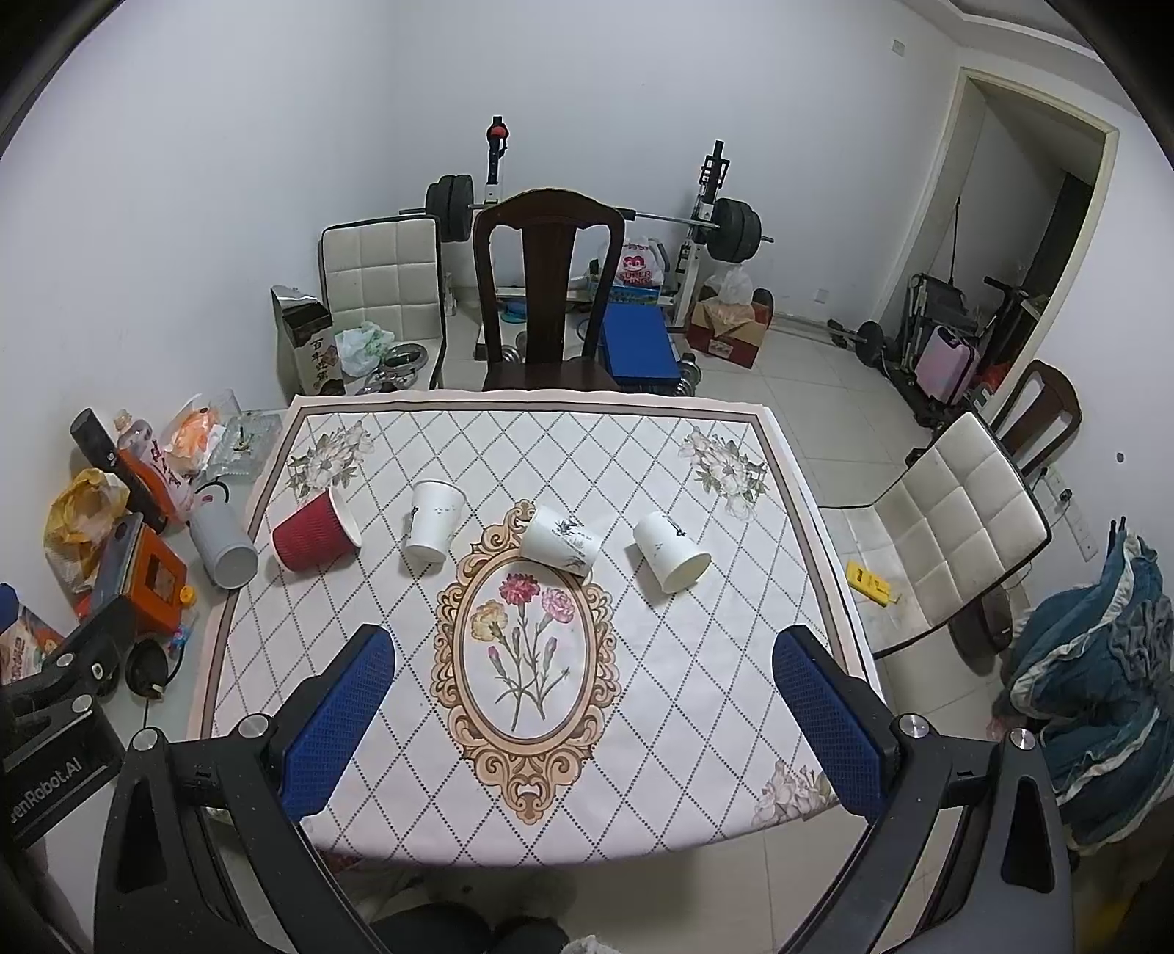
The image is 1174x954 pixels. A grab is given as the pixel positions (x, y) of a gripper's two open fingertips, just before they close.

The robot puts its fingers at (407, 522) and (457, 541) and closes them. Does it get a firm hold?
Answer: Yes

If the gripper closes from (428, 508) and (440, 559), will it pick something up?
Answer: No

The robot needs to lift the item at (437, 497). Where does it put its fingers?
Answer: [[406, 522], [464, 525]]

